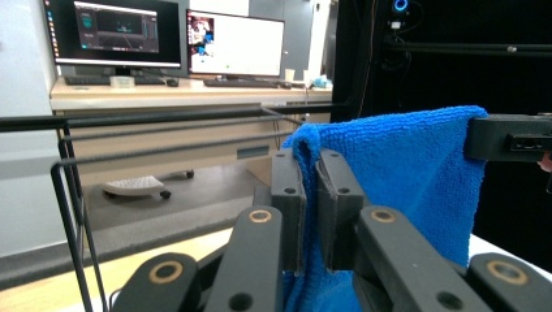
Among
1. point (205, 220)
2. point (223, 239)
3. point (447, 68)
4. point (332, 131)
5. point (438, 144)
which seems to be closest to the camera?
point (332, 131)

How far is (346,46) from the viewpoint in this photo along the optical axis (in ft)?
4.67

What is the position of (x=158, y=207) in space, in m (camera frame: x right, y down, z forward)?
(-0.728, 0.315, 1.734)

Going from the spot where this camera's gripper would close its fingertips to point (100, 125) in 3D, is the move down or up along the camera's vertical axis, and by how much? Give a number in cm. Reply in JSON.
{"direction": "up", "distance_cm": 10.9}

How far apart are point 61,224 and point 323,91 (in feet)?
5.08

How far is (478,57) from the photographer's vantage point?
1.18 metres

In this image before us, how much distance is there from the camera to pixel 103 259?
1.28m

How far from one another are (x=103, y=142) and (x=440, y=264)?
144.4 centimetres

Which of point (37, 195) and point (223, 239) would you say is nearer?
point (223, 239)

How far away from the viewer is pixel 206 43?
1681 millimetres

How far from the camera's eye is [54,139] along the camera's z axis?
44.06 inches

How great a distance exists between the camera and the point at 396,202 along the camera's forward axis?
0.476ft

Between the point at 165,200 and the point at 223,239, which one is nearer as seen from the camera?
the point at 223,239

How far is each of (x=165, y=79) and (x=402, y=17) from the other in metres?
1.30

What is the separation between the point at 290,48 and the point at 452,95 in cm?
414.8

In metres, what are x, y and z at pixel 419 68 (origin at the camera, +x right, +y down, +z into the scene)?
(0.719, -0.442, 1.409)

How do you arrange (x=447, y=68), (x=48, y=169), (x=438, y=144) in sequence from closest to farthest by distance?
(x=438, y=144) → (x=48, y=169) → (x=447, y=68)

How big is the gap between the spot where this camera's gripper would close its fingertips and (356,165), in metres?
0.02

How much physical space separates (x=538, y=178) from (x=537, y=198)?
0.253 feet

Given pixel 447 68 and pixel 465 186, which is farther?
pixel 447 68

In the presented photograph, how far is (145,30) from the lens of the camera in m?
1.53

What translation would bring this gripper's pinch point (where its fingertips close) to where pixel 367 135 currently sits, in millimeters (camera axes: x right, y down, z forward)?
(28, -16, 3)

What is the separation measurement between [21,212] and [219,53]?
49.18 inches

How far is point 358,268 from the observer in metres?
0.07

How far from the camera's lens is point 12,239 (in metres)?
1.15

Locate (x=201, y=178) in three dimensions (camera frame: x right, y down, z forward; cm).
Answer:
(-57.2, 17.1, 215.0)

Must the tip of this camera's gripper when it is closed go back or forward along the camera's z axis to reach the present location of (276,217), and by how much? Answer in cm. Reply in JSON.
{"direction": "back", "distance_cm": 4.6}
